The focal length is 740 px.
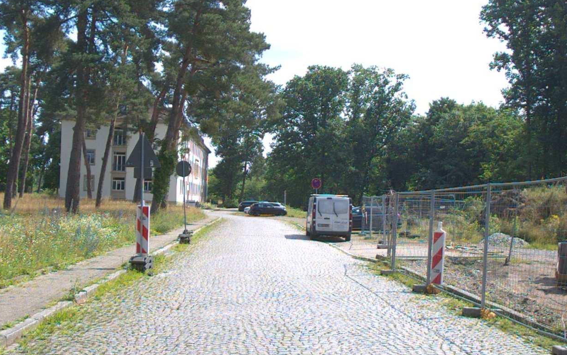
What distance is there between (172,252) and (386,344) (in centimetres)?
1533

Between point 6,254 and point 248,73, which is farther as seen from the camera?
point 248,73

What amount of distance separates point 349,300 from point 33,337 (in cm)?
541

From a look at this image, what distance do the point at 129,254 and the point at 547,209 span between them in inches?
882

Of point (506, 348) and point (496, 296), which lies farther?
point (496, 296)

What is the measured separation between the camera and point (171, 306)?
11055mm

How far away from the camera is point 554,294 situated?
14.5 m

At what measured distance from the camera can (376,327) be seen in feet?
30.5

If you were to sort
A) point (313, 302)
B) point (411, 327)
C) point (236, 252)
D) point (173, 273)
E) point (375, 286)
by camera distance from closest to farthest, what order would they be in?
point (411, 327) → point (313, 302) → point (375, 286) → point (173, 273) → point (236, 252)

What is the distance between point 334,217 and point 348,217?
654 millimetres

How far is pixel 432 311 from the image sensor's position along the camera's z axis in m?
11.4

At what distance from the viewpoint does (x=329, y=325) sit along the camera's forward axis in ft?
30.4

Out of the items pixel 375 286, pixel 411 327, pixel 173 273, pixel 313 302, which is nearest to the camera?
pixel 411 327

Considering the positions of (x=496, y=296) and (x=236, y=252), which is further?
(x=236, y=252)

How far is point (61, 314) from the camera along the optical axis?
9744 mm

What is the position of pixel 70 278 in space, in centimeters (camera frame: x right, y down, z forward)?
(-396, 180, 1367)

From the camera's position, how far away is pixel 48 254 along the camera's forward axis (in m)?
15.5

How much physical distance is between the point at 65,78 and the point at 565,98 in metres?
58.3

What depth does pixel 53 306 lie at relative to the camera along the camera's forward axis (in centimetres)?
1018

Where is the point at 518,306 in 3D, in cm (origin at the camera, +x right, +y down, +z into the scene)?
(381, 200, 1205)

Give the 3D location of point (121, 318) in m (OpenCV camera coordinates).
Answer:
(-2.16, 1.79, 9.81)

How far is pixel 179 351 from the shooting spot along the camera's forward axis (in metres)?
7.45

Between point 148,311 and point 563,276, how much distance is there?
31.4 ft
